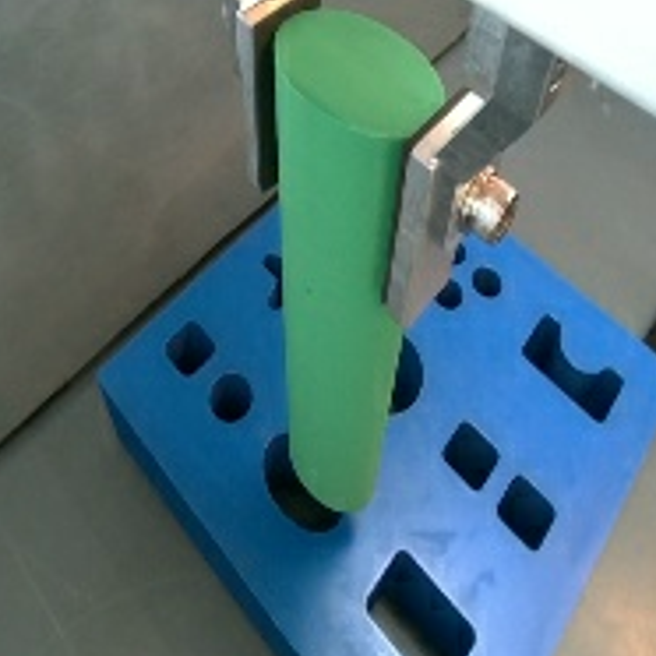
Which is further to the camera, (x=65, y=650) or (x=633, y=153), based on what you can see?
(x=633, y=153)

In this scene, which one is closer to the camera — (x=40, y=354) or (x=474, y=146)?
(x=474, y=146)

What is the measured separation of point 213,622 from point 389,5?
0.399m

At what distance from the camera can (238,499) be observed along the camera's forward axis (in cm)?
26.2

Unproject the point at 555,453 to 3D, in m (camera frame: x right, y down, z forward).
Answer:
(0.117, 0.048, 0.287)

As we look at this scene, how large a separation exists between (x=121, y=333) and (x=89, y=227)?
0.182 ft

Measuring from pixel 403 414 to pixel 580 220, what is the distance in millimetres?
241

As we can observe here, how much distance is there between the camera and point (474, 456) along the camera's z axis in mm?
302

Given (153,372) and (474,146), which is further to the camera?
(153,372)

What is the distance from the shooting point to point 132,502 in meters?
0.309

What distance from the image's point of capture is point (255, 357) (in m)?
0.300

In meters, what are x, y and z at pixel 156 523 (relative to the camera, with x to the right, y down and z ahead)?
(-0.096, 0.082, 0.305)

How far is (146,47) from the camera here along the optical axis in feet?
1.153

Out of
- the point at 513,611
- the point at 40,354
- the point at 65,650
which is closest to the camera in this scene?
the point at 513,611

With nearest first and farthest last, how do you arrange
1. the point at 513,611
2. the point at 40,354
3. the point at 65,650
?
1. the point at 513,611
2. the point at 65,650
3. the point at 40,354

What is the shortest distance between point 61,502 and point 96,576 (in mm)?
41

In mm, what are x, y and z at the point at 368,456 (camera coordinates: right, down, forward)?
(15, 37, 213)

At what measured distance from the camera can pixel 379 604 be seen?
29.4 centimetres

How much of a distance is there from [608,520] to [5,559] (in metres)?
0.312

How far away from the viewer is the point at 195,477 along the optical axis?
26.6cm

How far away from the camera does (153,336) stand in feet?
0.984

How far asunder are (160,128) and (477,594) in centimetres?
28.3

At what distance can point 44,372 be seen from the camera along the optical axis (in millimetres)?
325
